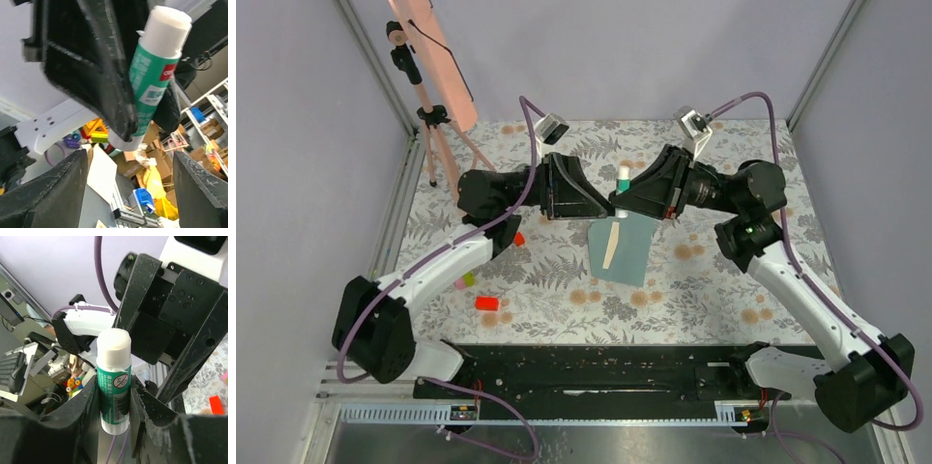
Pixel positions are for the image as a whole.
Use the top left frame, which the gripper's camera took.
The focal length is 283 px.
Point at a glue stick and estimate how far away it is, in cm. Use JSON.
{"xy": [151, 69], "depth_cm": 12.5}
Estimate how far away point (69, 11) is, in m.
0.163
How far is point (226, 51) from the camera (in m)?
4.355
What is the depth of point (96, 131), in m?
1.085
